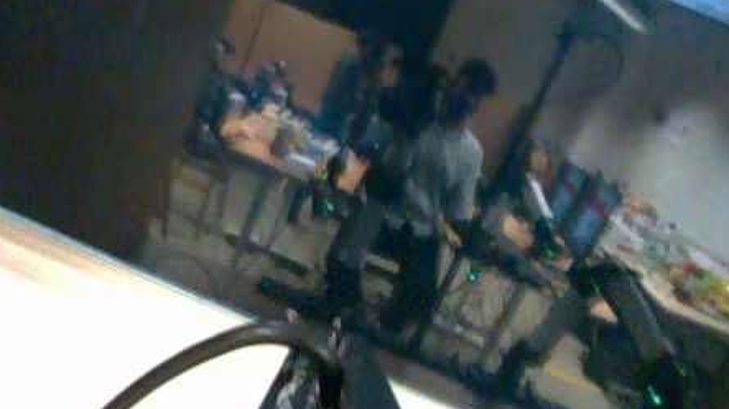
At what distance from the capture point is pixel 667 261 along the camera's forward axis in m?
0.615

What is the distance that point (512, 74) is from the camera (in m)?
0.589

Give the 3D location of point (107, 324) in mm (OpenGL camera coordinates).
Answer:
(-274, -128, -565)

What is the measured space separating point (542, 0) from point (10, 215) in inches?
25.99

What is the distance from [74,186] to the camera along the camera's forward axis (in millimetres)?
648

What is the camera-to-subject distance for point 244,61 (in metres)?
0.608

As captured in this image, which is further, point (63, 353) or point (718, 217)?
point (718, 217)

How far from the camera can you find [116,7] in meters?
0.594

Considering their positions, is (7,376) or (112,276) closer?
(7,376)

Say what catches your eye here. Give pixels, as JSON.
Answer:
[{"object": "thin black cable", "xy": [152, 373]}]

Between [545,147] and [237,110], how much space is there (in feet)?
1.168

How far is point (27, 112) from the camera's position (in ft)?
2.041

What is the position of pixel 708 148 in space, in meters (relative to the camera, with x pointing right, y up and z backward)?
(0.368, 0.061, -0.582)

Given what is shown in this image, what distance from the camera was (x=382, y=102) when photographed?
0.610 m

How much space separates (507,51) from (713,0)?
20.2 centimetres

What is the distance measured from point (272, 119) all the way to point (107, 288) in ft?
0.887

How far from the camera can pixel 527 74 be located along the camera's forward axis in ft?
1.923

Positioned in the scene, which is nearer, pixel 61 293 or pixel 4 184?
pixel 61 293
